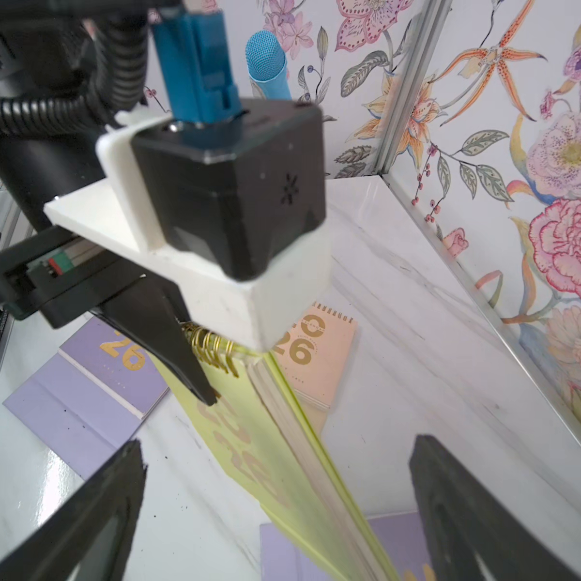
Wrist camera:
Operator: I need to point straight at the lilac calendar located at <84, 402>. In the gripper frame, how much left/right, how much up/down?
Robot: It's 23.3 cm left and 21.2 cm down.
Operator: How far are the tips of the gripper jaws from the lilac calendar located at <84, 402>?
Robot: Distance is 38.7 cm.
